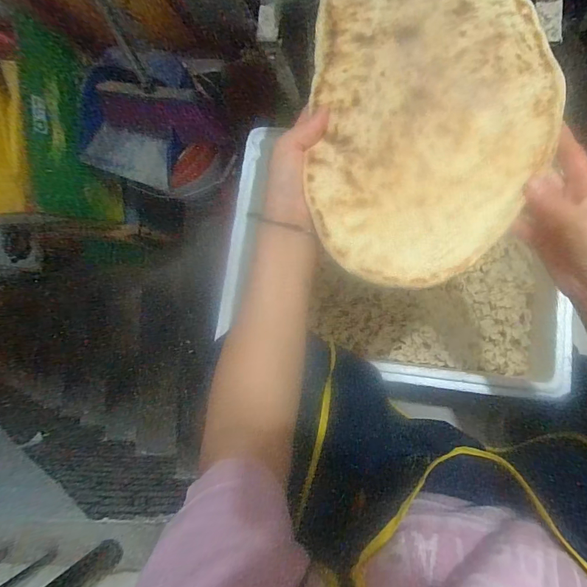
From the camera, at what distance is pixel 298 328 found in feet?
1.251

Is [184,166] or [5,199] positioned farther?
[5,199]

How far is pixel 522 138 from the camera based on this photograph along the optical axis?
1.027 ft

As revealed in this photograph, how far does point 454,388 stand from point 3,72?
1.023 metres

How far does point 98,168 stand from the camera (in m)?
0.943

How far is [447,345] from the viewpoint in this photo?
0.666 m

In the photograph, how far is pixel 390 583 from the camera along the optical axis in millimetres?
234

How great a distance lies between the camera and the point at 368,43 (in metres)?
0.376

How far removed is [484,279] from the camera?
66.7 centimetres

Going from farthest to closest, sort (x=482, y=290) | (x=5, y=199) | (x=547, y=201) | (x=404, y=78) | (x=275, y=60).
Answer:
(x=5, y=199), (x=482, y=290), (x=275, y=60), (x=404, y=78), (x=547, y=201)

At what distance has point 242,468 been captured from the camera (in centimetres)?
29.5

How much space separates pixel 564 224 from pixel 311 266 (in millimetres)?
229

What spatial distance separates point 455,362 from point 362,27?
53.4 centimetres

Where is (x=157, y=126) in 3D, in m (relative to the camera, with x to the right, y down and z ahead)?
(-0.271, -0.347, 0.830)

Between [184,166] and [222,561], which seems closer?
[222,561]

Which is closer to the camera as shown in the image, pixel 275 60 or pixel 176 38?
pixel 275 60

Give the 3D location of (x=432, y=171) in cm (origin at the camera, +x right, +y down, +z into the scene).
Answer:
(12.8, -11.1, 33.0)

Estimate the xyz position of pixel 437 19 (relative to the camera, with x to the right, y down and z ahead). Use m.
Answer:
(0.144, -0.273, 0.356)

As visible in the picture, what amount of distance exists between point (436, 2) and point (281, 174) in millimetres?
239

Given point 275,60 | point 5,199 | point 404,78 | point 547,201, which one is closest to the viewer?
point 547,201

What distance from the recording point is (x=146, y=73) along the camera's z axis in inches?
30.41

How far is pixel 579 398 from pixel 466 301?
23.2 centimetres

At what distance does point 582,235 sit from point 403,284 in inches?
5.95
